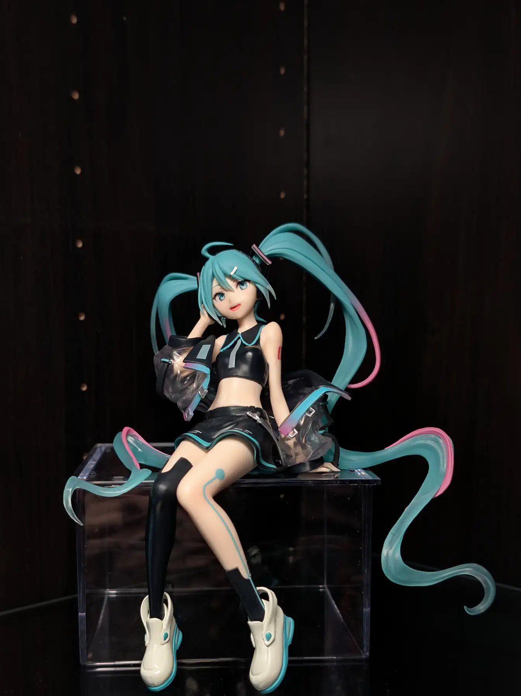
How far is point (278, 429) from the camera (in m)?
0.265
